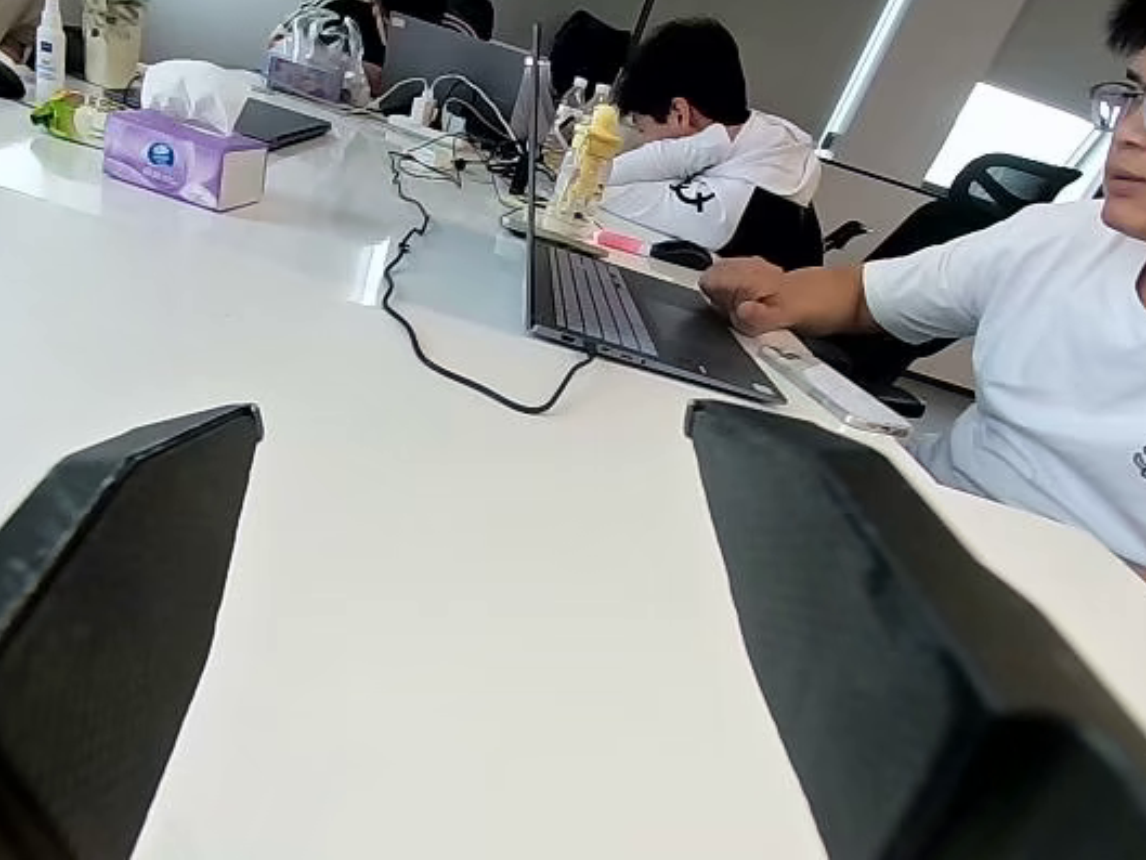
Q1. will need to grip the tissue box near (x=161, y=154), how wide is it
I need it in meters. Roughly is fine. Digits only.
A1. 0.07

